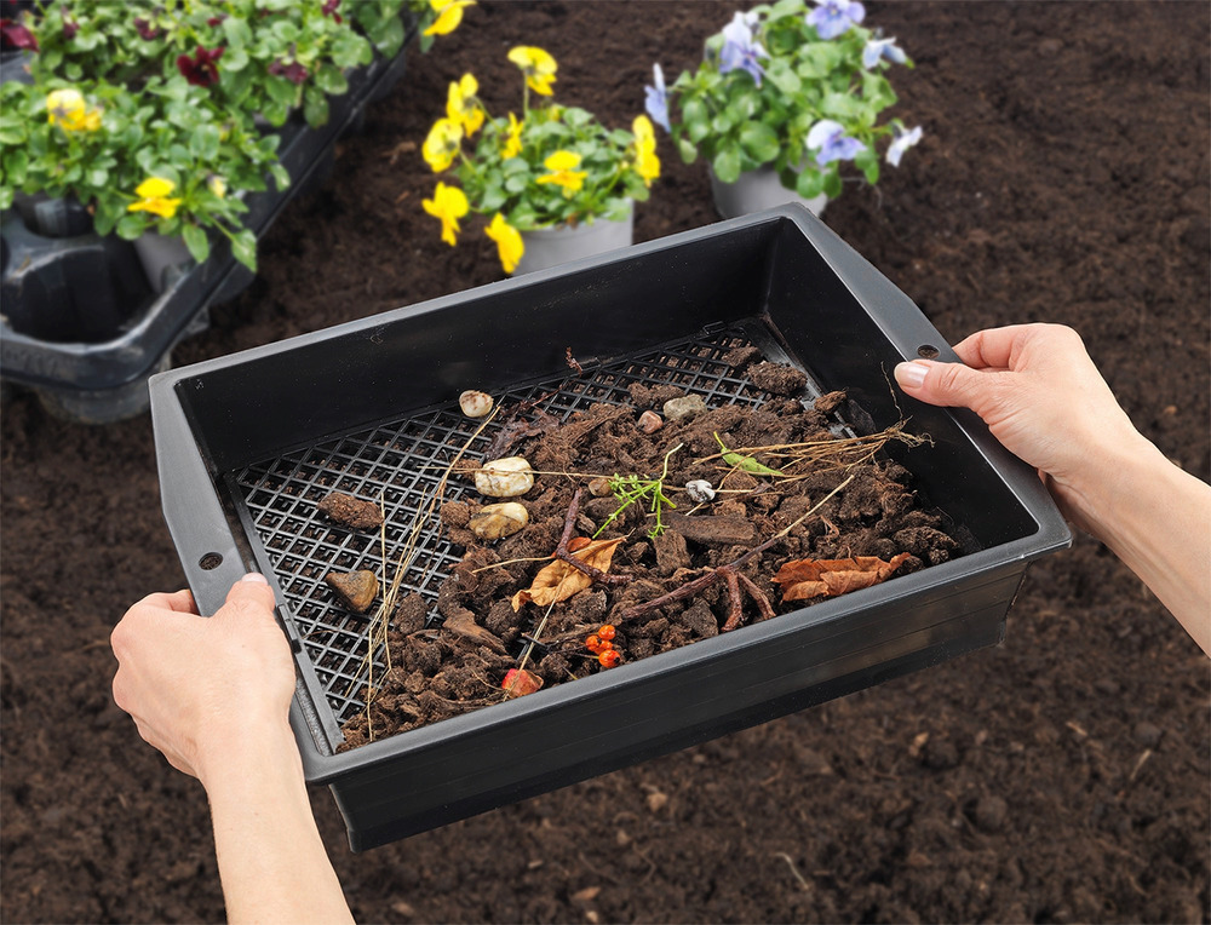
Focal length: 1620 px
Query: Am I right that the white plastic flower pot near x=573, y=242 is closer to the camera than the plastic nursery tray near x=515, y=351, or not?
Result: no
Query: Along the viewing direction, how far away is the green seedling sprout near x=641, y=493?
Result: The green seedling sprout near x=641, y=493 sits about 66.8 cm away.
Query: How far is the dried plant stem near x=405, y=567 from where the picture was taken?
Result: I'd say 66.3 cm.
